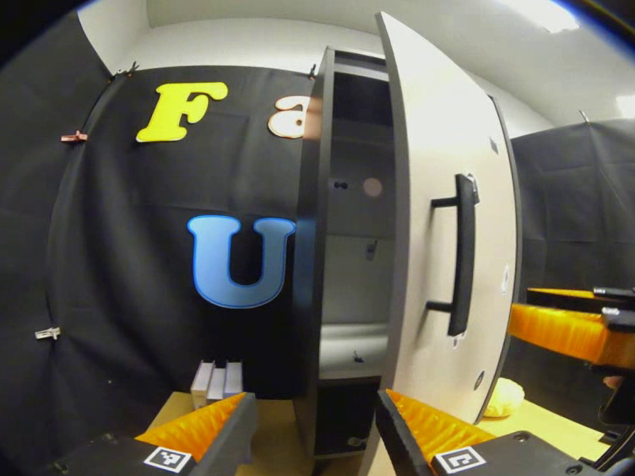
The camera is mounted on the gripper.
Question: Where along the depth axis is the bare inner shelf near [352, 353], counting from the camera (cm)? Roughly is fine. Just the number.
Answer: 41

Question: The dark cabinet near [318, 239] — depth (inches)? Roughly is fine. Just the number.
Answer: 14

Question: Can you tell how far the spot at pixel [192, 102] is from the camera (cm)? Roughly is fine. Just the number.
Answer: 77

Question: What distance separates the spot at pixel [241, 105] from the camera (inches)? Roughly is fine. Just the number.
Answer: 32

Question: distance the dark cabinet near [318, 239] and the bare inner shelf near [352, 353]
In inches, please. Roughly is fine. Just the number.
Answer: 9

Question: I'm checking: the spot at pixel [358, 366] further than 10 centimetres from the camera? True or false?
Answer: true

